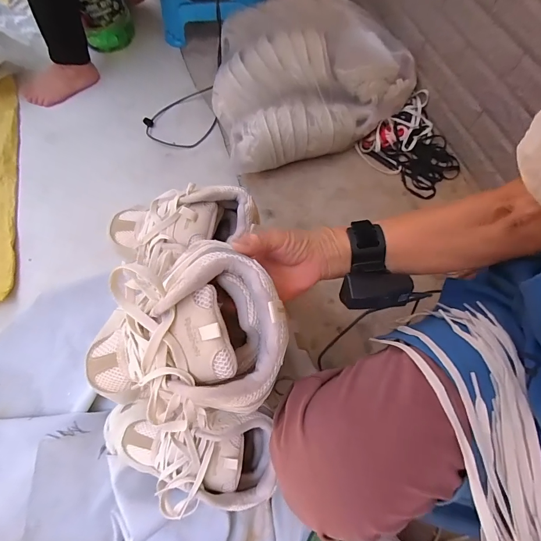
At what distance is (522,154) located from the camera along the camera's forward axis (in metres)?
0.278

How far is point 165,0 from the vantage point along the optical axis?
3.184 feet

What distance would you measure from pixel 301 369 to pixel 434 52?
0.855 metres

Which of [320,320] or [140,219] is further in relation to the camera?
[320,320]

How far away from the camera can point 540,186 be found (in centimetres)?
27.4

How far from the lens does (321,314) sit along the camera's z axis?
2.425 feet

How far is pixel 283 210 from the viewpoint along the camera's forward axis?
2.815 ft

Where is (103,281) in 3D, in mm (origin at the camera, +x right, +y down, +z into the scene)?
(-371, 24, 752)

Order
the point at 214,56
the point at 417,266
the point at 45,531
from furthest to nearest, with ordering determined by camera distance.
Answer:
the point at 214,56 → the point at 45,531 → the point at 417,266

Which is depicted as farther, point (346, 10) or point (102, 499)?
point (346, 10)

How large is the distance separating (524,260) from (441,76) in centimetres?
71.6

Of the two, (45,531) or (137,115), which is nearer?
(45,531)

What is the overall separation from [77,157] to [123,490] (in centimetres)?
77.8

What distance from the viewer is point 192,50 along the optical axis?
43.98 inches

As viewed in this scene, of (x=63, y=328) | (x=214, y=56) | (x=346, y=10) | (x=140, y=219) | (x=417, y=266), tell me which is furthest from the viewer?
(x=214, y=56)

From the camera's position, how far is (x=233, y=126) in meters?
0.804

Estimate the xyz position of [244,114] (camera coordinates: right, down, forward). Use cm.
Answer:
(-6.1, -36.7, 79.8)

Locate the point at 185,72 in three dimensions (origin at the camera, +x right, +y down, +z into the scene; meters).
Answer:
(-0.258, -0.604, 1.034)

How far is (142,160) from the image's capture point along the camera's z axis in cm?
92.6

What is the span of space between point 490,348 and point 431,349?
5.3cm

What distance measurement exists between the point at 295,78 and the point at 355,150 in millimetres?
238

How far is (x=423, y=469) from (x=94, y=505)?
0.607 meters

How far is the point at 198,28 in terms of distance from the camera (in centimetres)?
105.2
